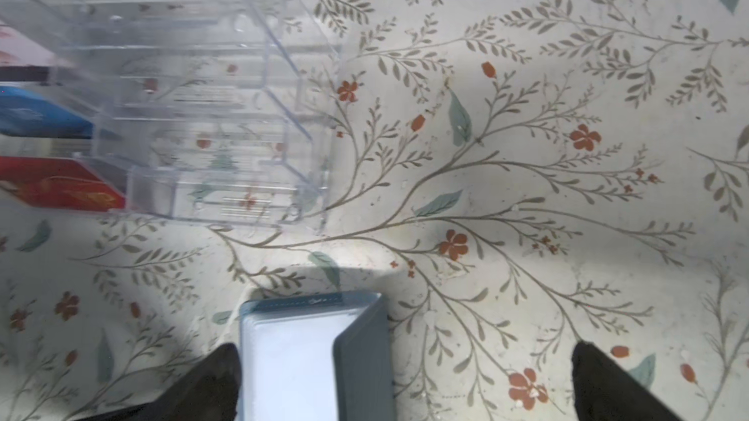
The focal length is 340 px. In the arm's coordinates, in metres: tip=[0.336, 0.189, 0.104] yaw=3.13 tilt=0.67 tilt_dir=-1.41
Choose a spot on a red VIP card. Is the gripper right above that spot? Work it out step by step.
Red VIP card: pixel (47, 182)
Going straight down, the gripper lands at: (428, 304)
Offset right in the image ≈ -0.211 m
Offset up in the image ≈ 0.064 m
Image right, in the arm's axes = (cos(yaw), sin(yaw)) = (cos(3.13), sin(3.13)) = (-1.000, 0.012)
Image up, in the arm's axes = (-sin(yaw), cos(yaw)) = (-0.012, -1.000)
Move = offset right × image right + offset up × image up = -0.211 × (-1.000, 0.012) + 0.064 × (-0.012, -1.000) = (0.210, -0.067) m
Goal = tip + move = (0.336, 0.189) + (0.210, -0.067) = (0.546, 0.122) m
Length of the move = √(0.210² + (-0.067)²) = 0.220 m
Lined up (within 0.02 m)? 0.220 ≥ 0.02, so no
